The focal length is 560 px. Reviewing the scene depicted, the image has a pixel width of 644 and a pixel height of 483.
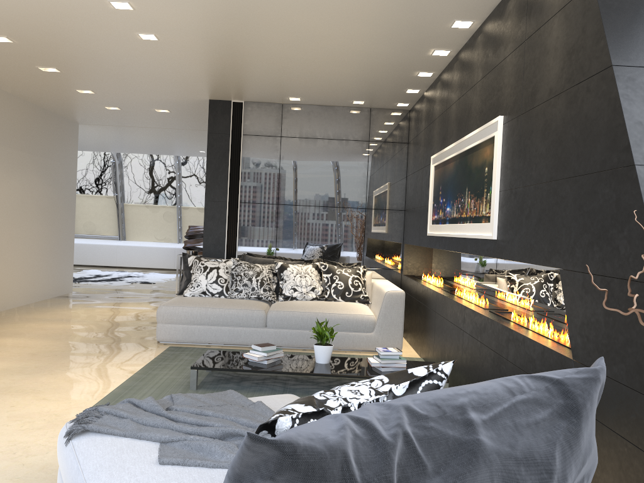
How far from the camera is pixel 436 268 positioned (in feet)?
22.8

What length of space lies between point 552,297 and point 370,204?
3.85 meters

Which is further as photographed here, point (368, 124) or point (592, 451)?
point (368, 124)

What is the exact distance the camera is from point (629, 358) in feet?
6.85

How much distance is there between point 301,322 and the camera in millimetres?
5887

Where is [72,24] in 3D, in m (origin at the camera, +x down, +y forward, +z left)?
(-1.81, 4.64, 2.08)

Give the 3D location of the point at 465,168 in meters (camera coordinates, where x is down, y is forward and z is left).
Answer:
(-0.58, 4.45, -1.14)

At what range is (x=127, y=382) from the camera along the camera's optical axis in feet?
14.5

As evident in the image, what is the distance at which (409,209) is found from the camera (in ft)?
22.9

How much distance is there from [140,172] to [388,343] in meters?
10.8

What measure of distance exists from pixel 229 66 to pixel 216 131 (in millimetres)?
1652

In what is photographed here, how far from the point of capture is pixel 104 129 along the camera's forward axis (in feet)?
33.0

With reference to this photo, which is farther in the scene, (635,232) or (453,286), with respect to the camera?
(453,286)

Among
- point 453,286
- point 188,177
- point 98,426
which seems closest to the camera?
point 98,426

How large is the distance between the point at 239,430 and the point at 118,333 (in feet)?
15.5

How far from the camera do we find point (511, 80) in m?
3.50

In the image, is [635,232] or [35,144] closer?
[635,232]

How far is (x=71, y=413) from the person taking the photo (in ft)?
12.1

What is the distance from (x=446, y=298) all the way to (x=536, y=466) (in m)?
3.78

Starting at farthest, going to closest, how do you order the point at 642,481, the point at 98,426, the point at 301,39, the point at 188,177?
the point at 188,177 > the point at 301,39 > the point at 98,426 > the point at 642,481

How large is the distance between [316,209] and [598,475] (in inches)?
209

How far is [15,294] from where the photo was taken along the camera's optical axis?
777 cm

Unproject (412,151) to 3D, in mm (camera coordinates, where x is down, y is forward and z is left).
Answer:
(-1123, 6942, -1123)
